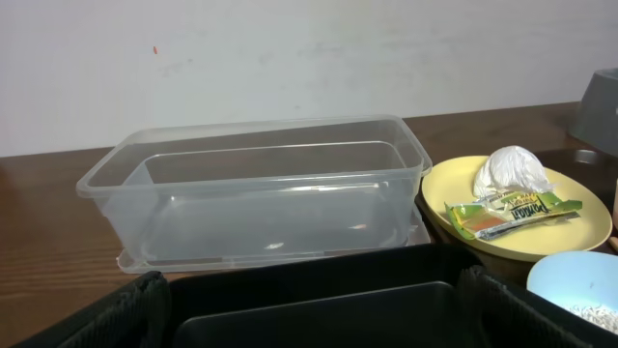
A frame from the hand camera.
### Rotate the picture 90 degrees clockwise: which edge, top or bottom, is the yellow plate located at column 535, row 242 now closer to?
bottom

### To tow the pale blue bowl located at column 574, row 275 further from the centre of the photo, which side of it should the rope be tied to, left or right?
right

